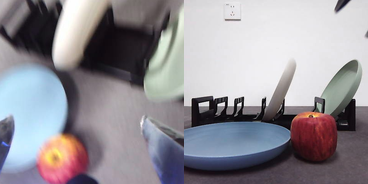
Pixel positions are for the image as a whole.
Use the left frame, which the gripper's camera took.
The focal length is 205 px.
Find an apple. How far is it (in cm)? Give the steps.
Position in the image: (62, 157)
Endpoints: (39, 173), (83, 145)
Size in the image = sqrt((83 - 39)**2 + (173 - 145)**2) = 52 px
Real size ~ 7.1 cm
Depth = focal length * real size / size in the image = 205 * 7.1 / 52 = 28.0 cm
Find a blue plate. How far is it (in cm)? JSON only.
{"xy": [23, 110], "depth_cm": 41.0}
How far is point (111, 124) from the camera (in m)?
0.35
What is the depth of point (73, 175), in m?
0.27
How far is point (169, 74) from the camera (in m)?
0.32
